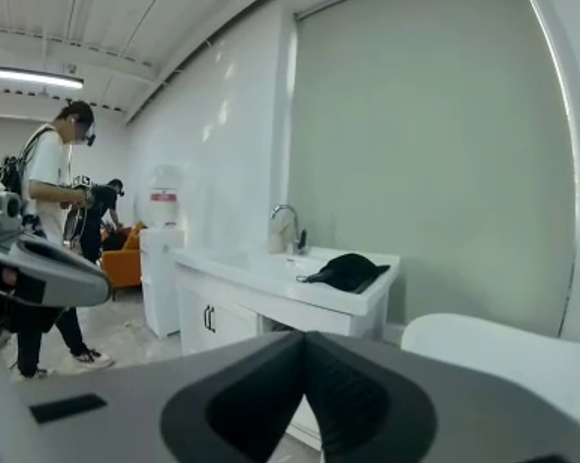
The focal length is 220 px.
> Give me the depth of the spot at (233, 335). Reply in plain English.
The camera is 2.8 feet from the spot at (233, 335).
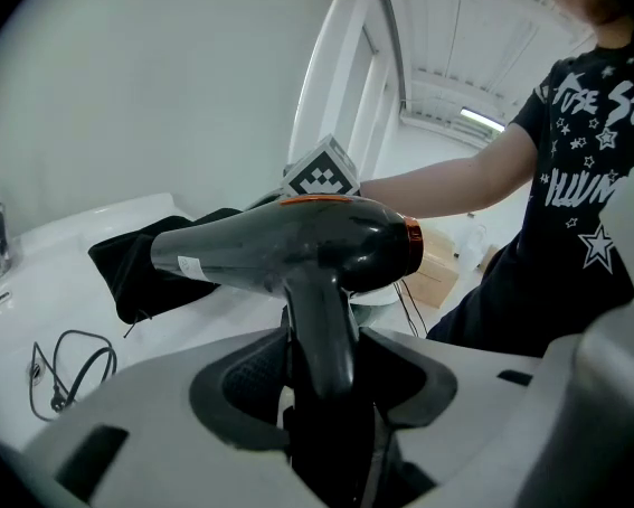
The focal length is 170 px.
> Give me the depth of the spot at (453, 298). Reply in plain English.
The camera is 5.5 feet from the spot at (453, 298).
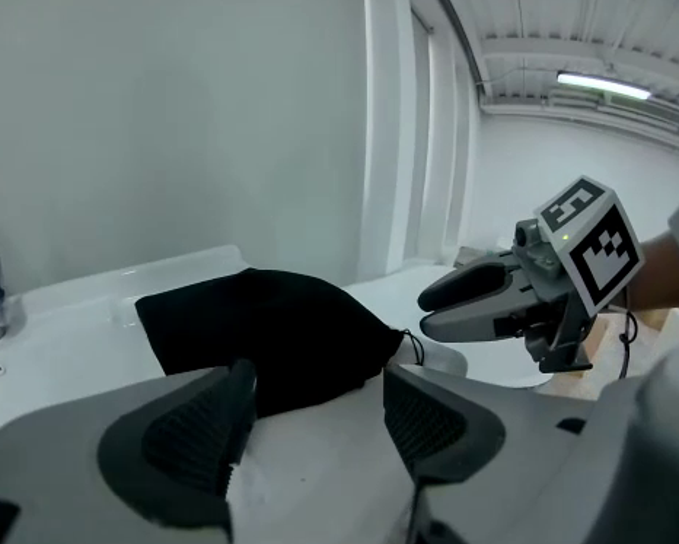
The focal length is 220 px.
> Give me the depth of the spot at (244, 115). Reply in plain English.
The camera is 1.7 feet from the spot at (244, 115).
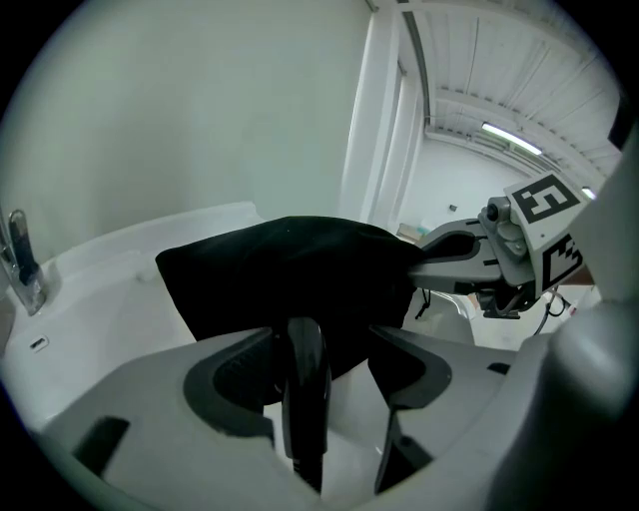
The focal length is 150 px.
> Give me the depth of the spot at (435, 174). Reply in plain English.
The camera is 9.3 feet from the spot at (435, 174).
